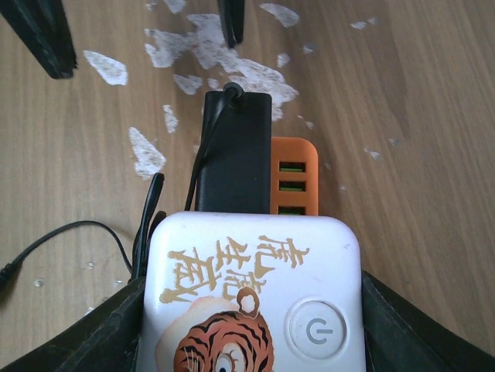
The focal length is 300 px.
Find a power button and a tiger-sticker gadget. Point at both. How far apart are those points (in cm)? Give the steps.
Power button: at (317, 327), depth ≈ 7.2 cm
Tiger-sticker gadget: at (230, 341), depth ≈ 7.0 cm
Offset across the image ≈ 2.1 cm
Depth offset = 7.2 − 7.0 = 0.2 cm
Distance = √(offset across the image² + depth offset²) = √(2.1² + 0.2²) = 2.1 cm
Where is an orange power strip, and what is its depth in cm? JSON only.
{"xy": [295, 155], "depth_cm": 14.5}
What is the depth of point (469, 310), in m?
0.160
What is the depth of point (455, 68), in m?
0.194
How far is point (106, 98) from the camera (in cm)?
18.8
